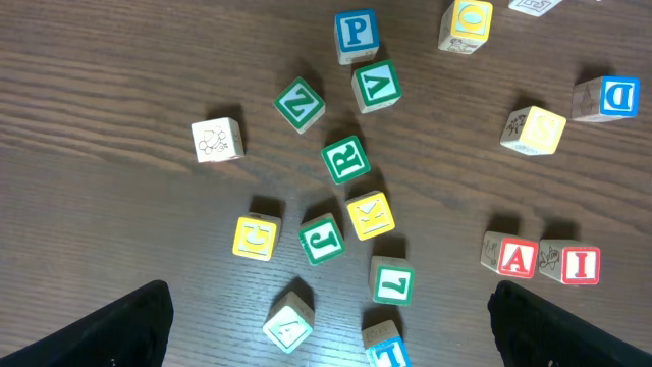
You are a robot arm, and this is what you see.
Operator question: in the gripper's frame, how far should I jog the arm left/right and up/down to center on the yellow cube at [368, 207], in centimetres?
3.1 centimetres right and 5.7 centimetres down
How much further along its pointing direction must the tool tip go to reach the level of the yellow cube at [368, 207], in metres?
0.151 metres
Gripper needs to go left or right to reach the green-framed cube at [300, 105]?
left
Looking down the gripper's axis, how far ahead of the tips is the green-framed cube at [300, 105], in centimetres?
18.2 centimetres
